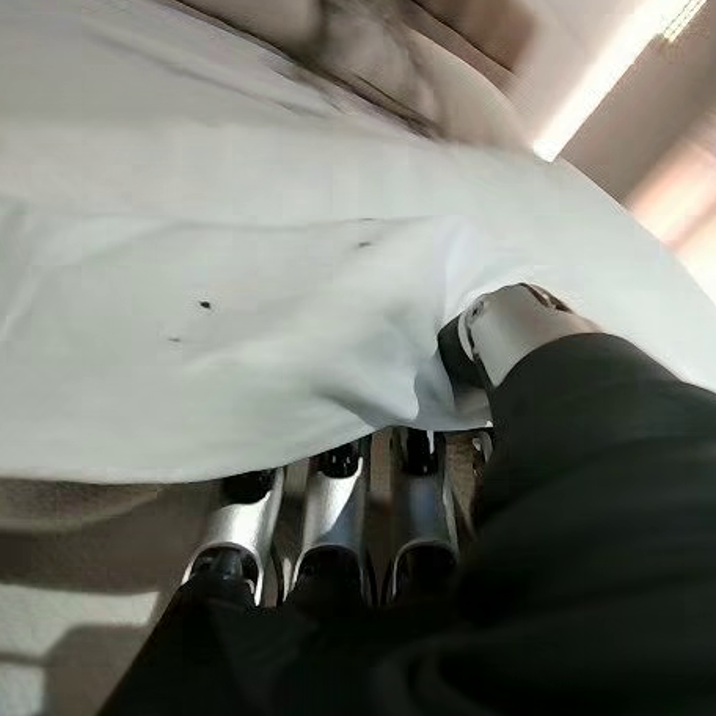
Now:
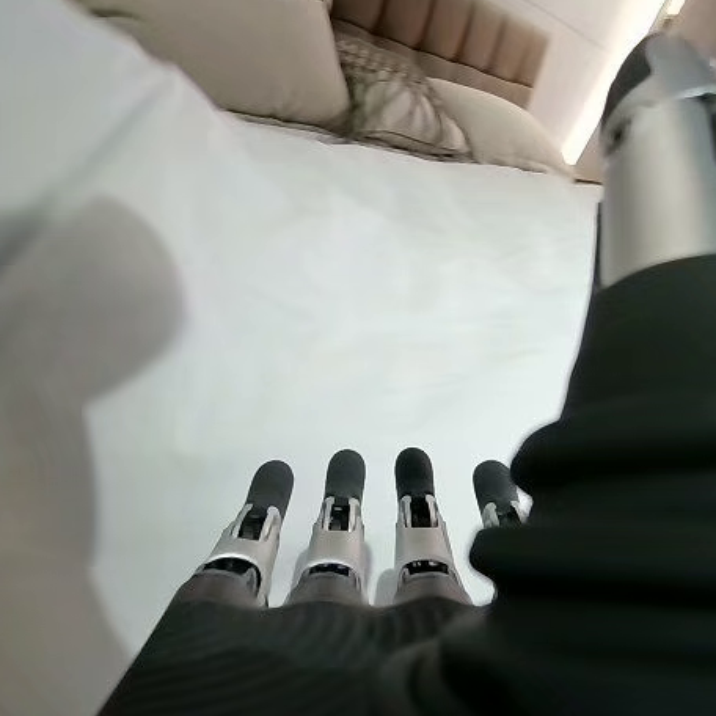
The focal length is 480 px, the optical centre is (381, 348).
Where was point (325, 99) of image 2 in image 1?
[287, 16]
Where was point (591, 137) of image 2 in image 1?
[561, 147]
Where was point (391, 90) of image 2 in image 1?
[369, 31]
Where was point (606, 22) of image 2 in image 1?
[601, 32]
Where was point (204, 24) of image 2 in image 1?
out of view
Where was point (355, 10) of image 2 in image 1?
out of view
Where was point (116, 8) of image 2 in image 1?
out of view
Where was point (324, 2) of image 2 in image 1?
out of view
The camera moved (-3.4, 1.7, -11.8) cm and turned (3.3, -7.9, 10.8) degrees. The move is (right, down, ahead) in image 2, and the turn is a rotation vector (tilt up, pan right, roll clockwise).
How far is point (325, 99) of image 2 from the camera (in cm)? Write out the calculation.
Same point in image 1: (287, 16)
Lens distortion: small
Without the rotation = (287, 16) rotated by (-3.3, 7.9, -10.8) degrees = (302, 78)
Parallax in x = 302 - 325 = -23 px
Pixels from centre = 302 - 381 = -79 px
Depth = (focal length * move right - pixels from centre * move ahead) / parallax = (480 * (-3.4) - (-79) * (-11.8)) / (-23) = (-1632 - 932.2) / (-23) = -2564.2 / (-23) = 111.5 cm
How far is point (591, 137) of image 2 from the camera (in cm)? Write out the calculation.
Same point in image 1: (561, 147)
Lens distortion: small
Without the rotation = (561, 147) rotated by (-3.3, 7.9, -10.8) degrees = (594, 131)
Parallax in y = 131 - 137 = -6 px, too small to triangulate
Depth ~ 275.9 cm
